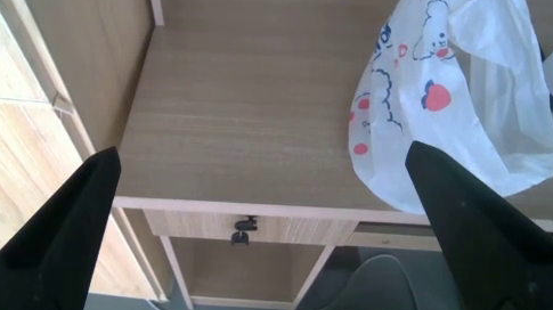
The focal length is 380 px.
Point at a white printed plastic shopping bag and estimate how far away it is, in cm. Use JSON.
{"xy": [506, 115], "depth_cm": 49.9}
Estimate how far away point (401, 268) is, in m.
1.140
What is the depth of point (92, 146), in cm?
47.0
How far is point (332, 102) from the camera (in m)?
0.541
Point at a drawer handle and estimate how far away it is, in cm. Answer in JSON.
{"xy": [245, 225], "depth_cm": 49.3}
